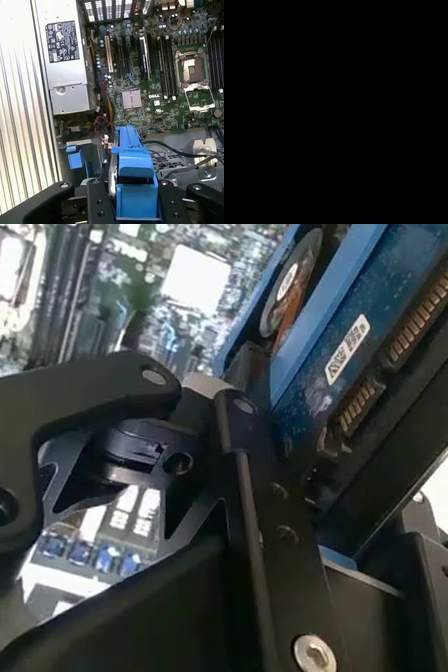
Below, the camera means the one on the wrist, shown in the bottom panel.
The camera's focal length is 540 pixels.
What distance separates pixel (42, 231) from the camera? -> 42.4 cm
Calculate the distance from pixel (317, 442) to the disk at (392, 354). -> 2.3 cm
Distance of the disk at (392, 354) from the lens? -> 9.8 cm
I need to know which is nearer the camera, pixel (2, 238) or pixel (339, 507). -> pixel (339, 507)
Tell me the distance between the camera and pixel (412, 621). -> 8.8 cm
Estimate the camera's range to pixel (317, 442). -> 10.8 cm
